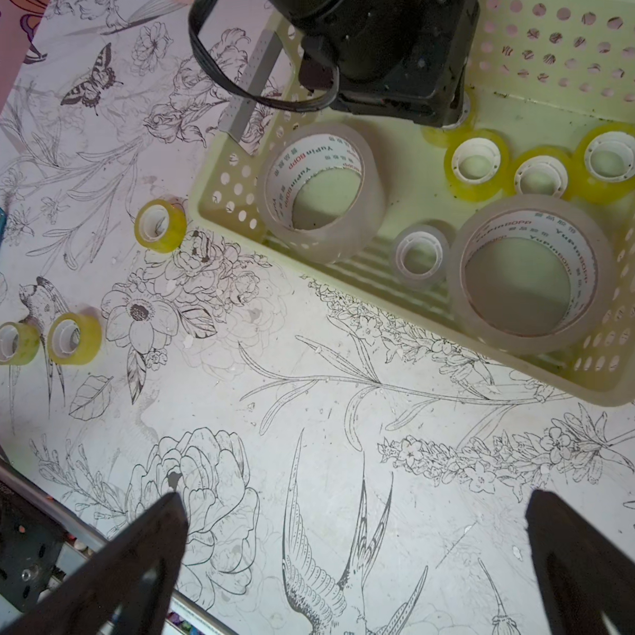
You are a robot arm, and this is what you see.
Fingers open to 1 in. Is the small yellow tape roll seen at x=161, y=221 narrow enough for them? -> no
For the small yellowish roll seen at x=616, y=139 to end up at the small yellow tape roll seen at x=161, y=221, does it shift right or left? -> left
